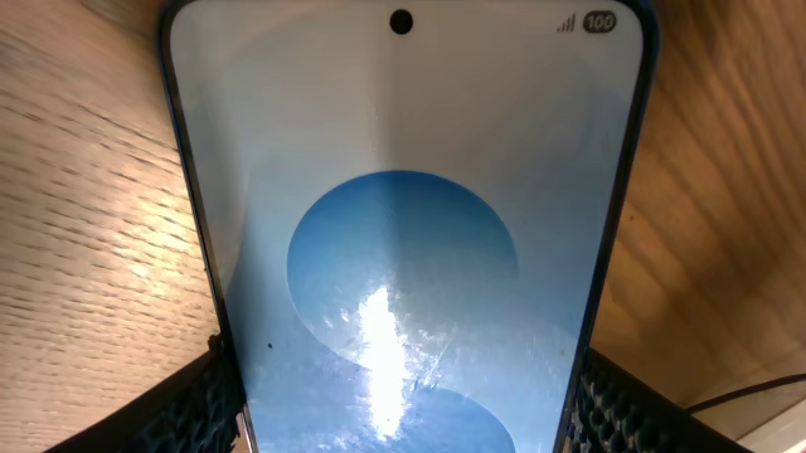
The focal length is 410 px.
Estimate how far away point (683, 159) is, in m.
0.130
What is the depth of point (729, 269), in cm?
18.3
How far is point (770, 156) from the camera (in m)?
0.142
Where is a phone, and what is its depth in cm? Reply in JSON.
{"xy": [407, 130], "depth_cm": 6.6}
